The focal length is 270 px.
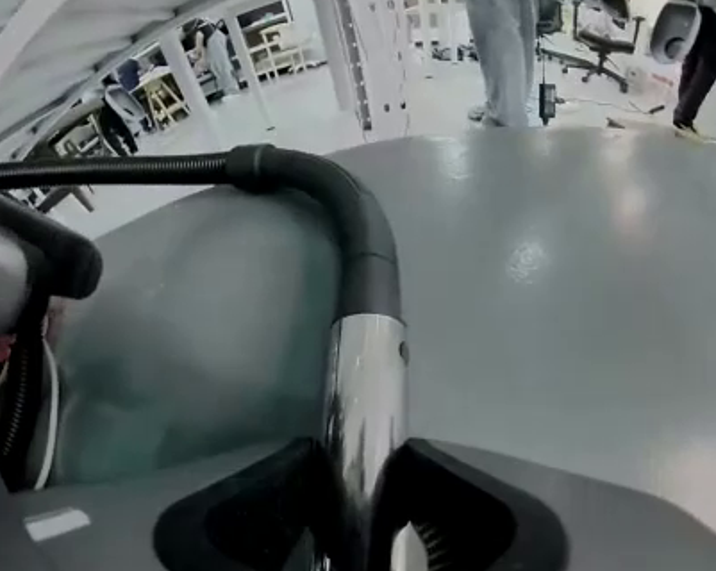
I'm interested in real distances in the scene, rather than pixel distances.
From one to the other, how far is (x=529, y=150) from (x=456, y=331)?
0.253 metres

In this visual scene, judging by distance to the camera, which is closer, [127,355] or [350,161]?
[127,355]

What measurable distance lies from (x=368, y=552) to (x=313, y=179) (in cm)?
21.3

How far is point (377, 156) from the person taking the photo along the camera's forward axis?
297mm

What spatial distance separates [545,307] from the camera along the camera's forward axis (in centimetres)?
14.4

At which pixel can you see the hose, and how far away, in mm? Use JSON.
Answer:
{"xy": [365, 238], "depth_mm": 138}

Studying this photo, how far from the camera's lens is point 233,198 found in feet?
0.992

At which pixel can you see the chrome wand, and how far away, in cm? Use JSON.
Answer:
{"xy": [365, 379], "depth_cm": 10.0}

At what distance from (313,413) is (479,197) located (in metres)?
0.214

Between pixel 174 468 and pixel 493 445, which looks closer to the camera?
pixel 493 445

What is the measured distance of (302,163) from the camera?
0.678 feet

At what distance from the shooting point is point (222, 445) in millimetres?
133

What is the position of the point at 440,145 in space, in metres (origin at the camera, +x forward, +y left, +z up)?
(0.292, -0.095, 0.165)

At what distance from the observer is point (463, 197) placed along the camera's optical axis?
223 mm

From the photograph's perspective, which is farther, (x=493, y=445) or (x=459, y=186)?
(x=459, y=186)

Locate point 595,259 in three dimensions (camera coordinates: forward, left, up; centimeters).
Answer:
(15.8, -17.1, 2.2)

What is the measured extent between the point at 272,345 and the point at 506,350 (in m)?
0.142

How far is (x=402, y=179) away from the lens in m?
0.257

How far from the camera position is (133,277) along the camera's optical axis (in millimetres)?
256
